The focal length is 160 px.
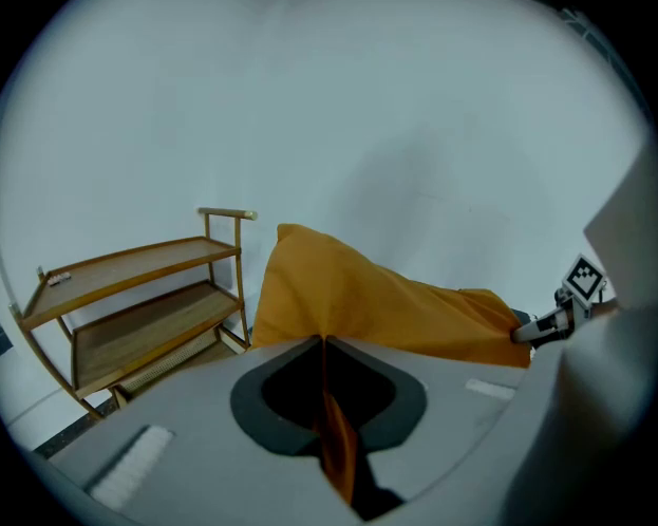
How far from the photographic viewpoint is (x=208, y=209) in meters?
0.562

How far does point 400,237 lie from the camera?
1.600 feet

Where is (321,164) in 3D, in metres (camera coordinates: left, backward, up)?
(0.026, -0.506, 0.348)

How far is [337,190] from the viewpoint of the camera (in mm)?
516

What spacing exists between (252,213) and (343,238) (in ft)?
1.029

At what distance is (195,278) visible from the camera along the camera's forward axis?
619mm

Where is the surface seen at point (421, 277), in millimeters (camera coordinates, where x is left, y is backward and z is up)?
(-315, -494, -49)

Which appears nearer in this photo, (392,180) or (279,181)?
(392,180)

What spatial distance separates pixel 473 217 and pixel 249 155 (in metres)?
0.901

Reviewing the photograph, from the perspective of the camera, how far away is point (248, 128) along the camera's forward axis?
545mm

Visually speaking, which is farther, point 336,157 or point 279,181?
point 279,181

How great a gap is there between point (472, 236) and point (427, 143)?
1.079 ft

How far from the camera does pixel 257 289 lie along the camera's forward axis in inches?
30.64

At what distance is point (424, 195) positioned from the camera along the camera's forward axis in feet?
1.411

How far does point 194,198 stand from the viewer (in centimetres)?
53.7

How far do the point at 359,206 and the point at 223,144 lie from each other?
0.693m

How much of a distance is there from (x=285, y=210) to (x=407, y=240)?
464mm

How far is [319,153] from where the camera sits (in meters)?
0.496

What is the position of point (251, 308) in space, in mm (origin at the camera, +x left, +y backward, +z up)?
(401, -765, -241)

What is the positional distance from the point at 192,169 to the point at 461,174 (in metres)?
0.992
